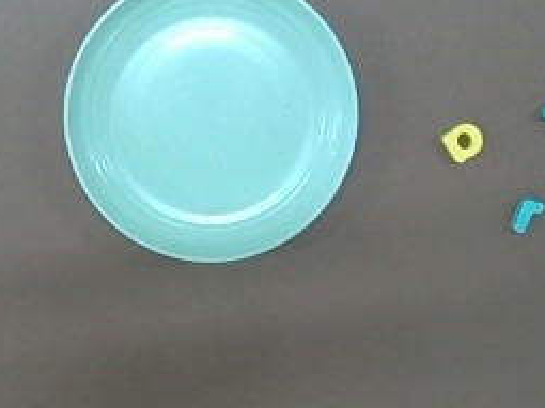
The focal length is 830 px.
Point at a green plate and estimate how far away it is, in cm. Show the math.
Pixel: (208, 97)
Endpoints: (65, 115), (355, 115)
Size in the image = 355 − 65 = 290 px
Real size ≈ 19.6 cm
Distance = focal length × real size ÷ size in the image = 830 × 19.6 ÷ 290 = 56.1 cm
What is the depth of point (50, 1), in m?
0.566
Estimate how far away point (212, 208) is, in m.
0.586
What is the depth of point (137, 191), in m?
0.581
